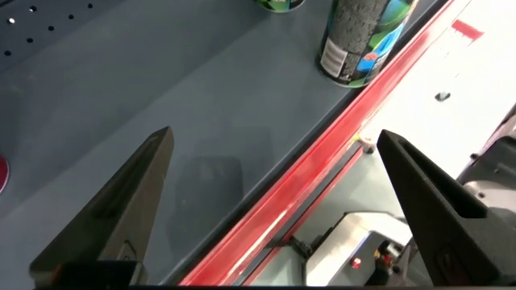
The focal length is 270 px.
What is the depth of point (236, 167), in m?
0.237
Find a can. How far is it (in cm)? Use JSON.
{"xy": [366, 21], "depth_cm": 20.5}
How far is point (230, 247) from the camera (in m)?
0.215
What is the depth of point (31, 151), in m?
0.247
